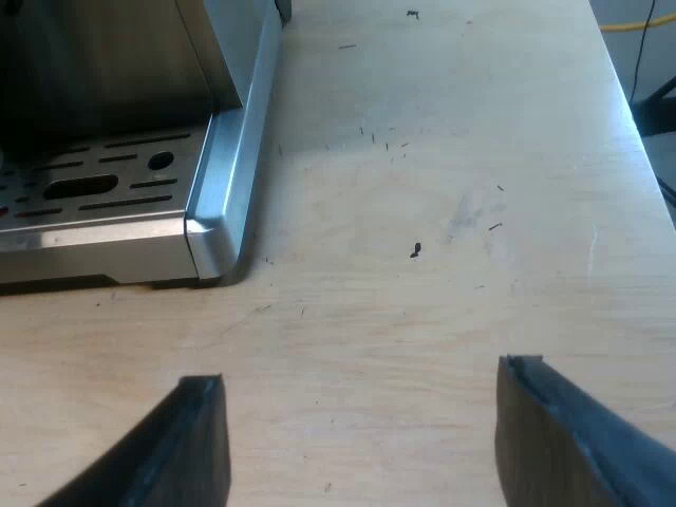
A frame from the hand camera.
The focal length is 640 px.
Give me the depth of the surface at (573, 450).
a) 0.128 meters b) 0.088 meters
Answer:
b) 0.088 meters
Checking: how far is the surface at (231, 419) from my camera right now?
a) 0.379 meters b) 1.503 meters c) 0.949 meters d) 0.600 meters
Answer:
a) 0.379 meters
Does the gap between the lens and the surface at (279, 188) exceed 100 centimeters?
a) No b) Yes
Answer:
a) No
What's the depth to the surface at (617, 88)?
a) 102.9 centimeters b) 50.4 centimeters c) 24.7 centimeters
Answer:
b) 50.4 centimeters
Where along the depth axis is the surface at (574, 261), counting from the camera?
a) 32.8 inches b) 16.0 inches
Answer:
b) 16.0 inches
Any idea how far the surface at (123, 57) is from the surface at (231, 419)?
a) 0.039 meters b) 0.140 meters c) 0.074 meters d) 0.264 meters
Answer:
d) 0.264 meters
